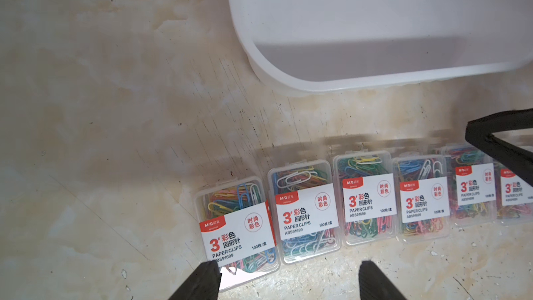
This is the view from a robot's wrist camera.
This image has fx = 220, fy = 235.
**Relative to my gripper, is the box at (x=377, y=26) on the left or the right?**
Right.

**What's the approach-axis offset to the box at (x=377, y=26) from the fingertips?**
Approx. 0.169m.

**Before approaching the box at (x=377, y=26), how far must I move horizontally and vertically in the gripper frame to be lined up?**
0.086m to the right and 0.090m up.

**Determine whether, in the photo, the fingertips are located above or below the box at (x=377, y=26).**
Below.

